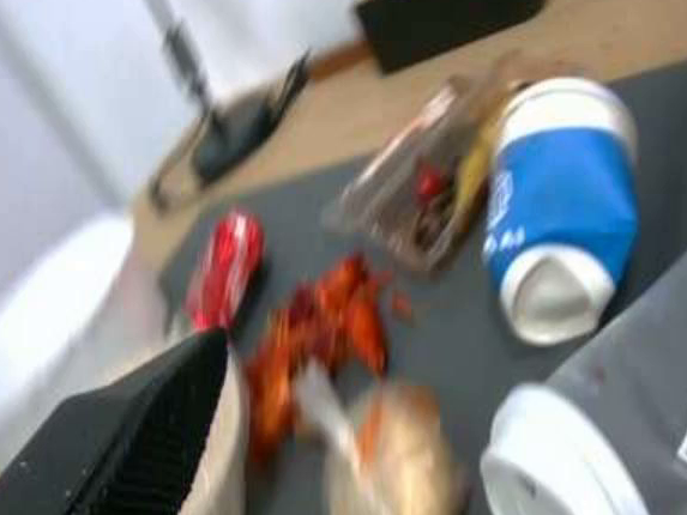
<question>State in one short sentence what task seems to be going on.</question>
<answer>The gripper seems to be clearing rubbish and food scraps off a table.</answer>
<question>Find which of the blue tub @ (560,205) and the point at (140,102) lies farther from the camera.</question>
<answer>The point at (140,102)</answer>
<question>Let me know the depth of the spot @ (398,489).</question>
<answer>264 millimetres</answer>
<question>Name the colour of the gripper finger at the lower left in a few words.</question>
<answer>Black</answer>
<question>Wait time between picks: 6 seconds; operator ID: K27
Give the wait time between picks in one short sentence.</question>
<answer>The wait time between picks is 6 seconds.</answer>
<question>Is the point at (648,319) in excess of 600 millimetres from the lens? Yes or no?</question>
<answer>No</answer>
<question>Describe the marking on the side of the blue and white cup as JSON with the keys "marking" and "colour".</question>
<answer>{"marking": "printed lettering", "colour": "white"}</answer>
